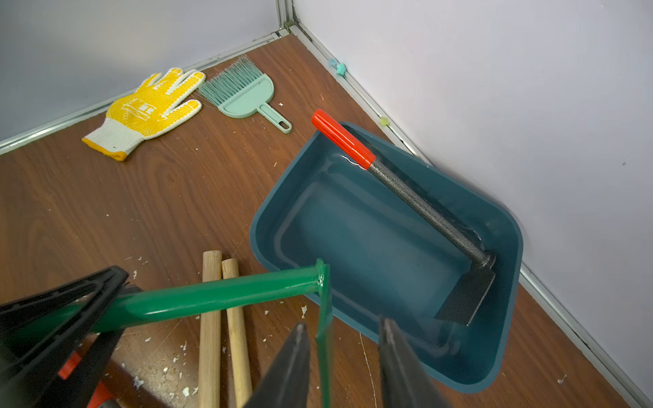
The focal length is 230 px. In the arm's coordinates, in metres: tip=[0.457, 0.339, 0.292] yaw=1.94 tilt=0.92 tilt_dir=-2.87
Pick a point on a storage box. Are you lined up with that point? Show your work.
Storage box: at (353, 230)
Where the gripper would land if lowered vertically: (317, 327)
Offset right in the picture ≈ 0.055 m
Offset up in the picture ≈ 0.139 m
Picture right, in the arm's axes = (cos(yaw), sin(yaw)) = (cos(1.94), sin(1.94)) = (-0.361, 0.933)
Picture up, in the arm's axes = (-sin(yaw), cos(yaw)) = (-0.933, -0.361)
Move = offset right × picture right + offset up × picture up = 0.055 × (-0.361, 0.933) + 0.139 × (-0.933, -0.361) = (-0.150, 0.001) m
New position = tip + move = (0.457, 0.339) + (-0.150, 0.001) = (0.307, 0.340) m
Distance to move = √((-0.150)² + 0.001²) = 0.150 m
Lined up (within 0.02 m)? 0.150 ≥ 0.02, so no
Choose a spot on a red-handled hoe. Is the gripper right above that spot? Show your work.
Red-handled hoe: at (423, 212)
Where the gripper would land if lowered vertically: (317, 327)
Offset right in the picture ≈ 0.156 m
Offset up in the picture ≈ 0.152 m
Picture right, in the arm's axes = (cos(yaw), sin(yaw)) = (cos(1.94), sin(1.94)) = (-0.361, 0.933)
Picture up, in the arm's axes = (-sin(yaw), cos(yaw)) = (-0.933, -0.361)
Move = offset right × picture right + offset up × picture up = 0.156 × (-0.361, 0.933) + 0.152 × (-0.933, -0.361) = (-0.198, 0.091) m
New position = tip + move = (0.457, 0.339) + (-0.198, 0.091) = (0.259, 0.430) m
Distance to move = √((-0.198)² + 0.091²) = 0.218 m
Lined up (within 0.02 m)? 0.218 ≥ 0.02, so no
